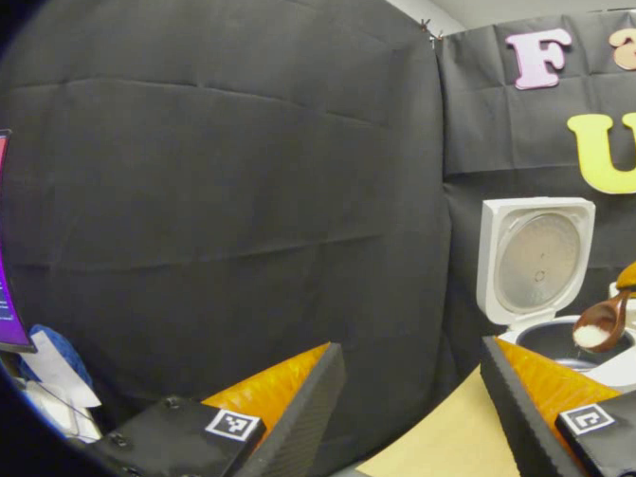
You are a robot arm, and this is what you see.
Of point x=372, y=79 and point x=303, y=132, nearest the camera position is point x=303, y=132.
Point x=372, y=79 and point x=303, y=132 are 39 cm apart.
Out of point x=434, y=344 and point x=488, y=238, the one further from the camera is point x=434, y=344.
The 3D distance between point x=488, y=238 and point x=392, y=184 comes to 60 cm.
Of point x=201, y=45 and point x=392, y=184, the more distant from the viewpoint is point x=392, y=184.
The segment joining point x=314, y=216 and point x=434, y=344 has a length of 83 cm.
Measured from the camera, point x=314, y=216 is 82 cm away.
